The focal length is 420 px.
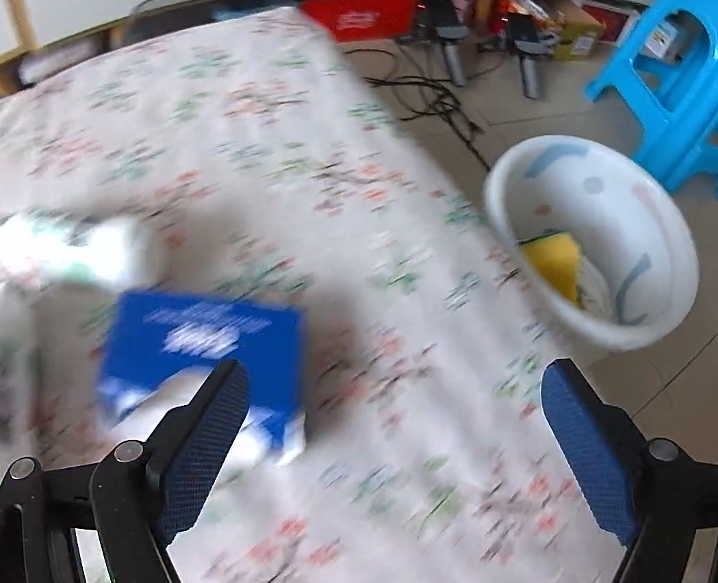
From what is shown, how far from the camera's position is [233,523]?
0.536ft

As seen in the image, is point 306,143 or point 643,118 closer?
point 306,143

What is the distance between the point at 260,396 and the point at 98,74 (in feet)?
1.043

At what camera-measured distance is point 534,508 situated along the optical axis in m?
0.173

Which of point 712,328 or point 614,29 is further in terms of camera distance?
point 614,29

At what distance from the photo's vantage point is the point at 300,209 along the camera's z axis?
0.241 metres

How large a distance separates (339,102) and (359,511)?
0.864 feet

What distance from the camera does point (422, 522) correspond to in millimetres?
170

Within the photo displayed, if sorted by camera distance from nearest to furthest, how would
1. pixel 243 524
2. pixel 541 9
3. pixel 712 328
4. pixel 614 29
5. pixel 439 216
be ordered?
pixel 243 524, pixel 439 216, pixel 712 328, pixel 541 9, pixel 614 29

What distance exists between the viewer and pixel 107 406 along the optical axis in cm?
17.4

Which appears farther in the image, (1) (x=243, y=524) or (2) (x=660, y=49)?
(2) (x=660, y=49)

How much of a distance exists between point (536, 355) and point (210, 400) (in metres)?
0.177

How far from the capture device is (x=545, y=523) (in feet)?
0.557

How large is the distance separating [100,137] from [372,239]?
0.216 m

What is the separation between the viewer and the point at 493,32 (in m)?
0.897

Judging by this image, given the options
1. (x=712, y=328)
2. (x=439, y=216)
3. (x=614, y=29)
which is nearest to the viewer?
(x=439, y=216)

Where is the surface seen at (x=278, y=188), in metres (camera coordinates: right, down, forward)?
(-0.049, -0.061, 0.246)

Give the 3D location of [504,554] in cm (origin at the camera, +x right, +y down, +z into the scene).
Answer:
(6.5, 12.7, 16.3)

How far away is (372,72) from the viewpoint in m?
0.782

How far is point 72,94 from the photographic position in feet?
0.880

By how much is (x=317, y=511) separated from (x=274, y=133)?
228mm

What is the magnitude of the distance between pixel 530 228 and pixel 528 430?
0.695 feet

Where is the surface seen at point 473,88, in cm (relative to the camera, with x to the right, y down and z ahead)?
(24.7, -44.6, 82.5)
